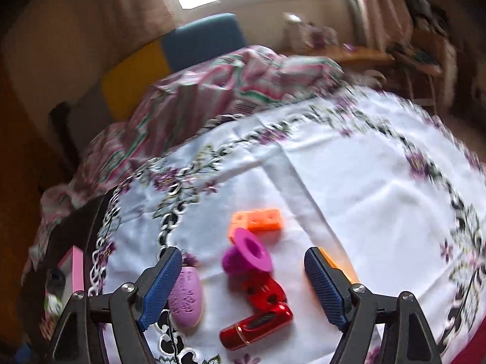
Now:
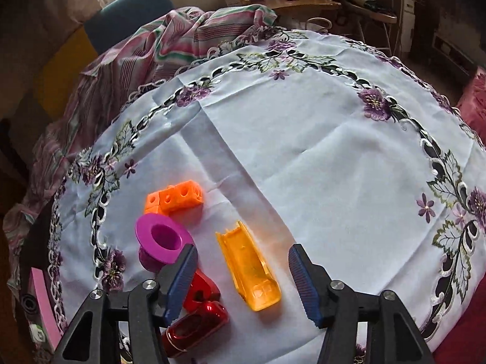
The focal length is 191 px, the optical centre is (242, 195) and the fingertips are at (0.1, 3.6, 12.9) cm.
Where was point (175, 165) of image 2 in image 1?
[257, 194]
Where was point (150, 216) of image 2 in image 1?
[241, 230]
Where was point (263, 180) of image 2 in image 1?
[330, 218]
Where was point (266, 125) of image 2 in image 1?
[335, 175]
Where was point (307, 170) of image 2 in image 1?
[363, 215]
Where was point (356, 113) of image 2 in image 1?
[403, 173]
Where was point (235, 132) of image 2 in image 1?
[310, 176]
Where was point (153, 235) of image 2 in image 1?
[246, 246]
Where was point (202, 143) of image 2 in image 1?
[282, 180]
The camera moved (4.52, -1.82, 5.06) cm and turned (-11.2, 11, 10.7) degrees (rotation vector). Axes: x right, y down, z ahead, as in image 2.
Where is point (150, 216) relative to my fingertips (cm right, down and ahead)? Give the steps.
Same point in image 1: (241, 230)
Lens distortion: too large to triangulate
Depth by eye ~ 15.6 cm
Right of the camera ~ -8.2 cm
Down from the camera ~ 1.8 cm
From the fingertips = (right, down, depth) - fingertips = (-8.2, 1.8, 15.6) - (0.1, 3.6, 12.9) = (-8.3, -1.8, 2.7) cm
Between the fingers? no
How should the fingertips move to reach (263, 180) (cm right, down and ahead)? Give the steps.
Same point in image 1: (330, 218)
Lens distortion: too large to triangulate
Depth by eye ~ 17.9 cm
Right of the camera = (x - centre x) * depth / focal length = (263 - 242) * 17.9 / 191 = 2.0 cm
Down from the camera = (y - centre y) * depth / focal length = (180 - 195) * 17.9 / 191 = -1.4 cm
From the fingertips = (right, down, depth) - fingertips = (2.0, -1.4, 17.9) - (0.1, 3.6, 12.9) = (1.9, -5.0, 5.0) cm
Between the fingers? no
